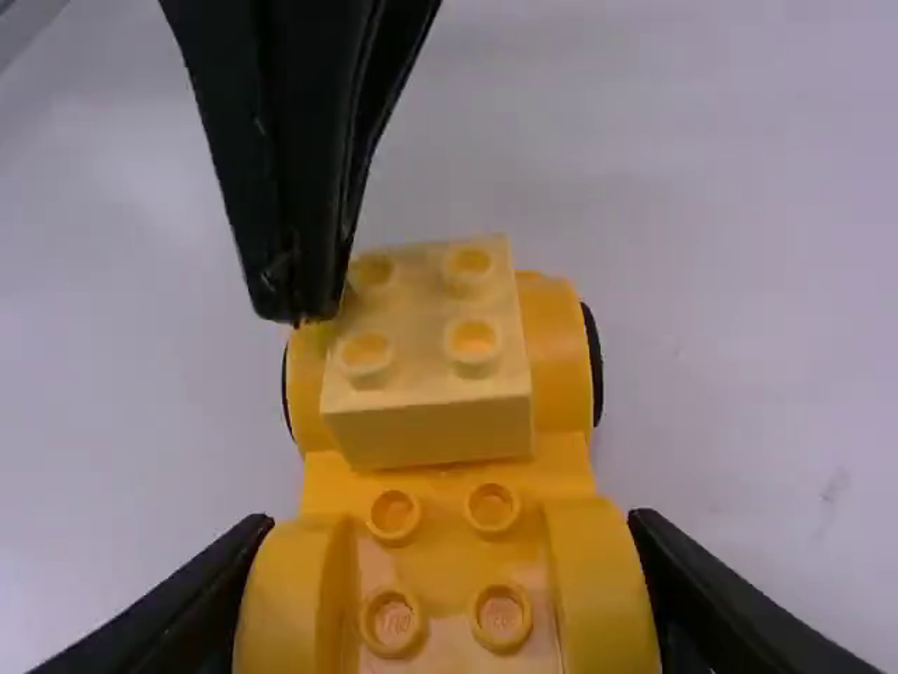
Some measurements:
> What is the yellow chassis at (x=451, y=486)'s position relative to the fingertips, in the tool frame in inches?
left: 0.0in, up: 0.4in, forward: 0.2in
